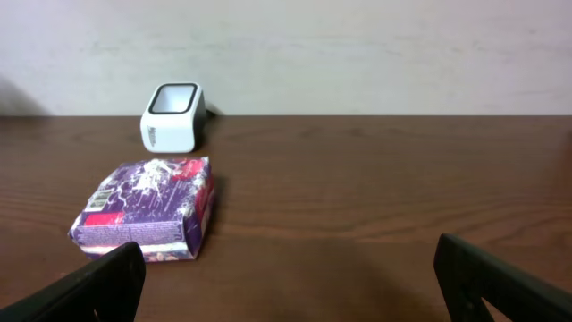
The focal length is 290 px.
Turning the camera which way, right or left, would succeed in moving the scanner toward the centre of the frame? left
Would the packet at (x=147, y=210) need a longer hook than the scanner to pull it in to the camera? no
